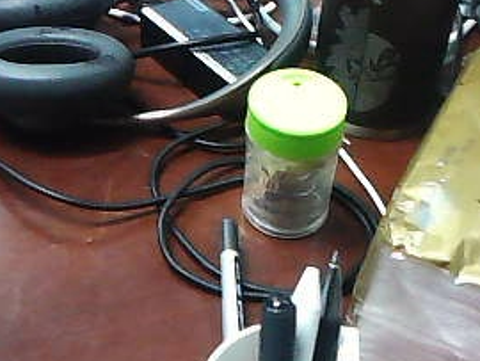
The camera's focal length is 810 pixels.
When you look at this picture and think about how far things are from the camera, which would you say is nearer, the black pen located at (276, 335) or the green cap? The black pen.
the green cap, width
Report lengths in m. 0.048 metres.
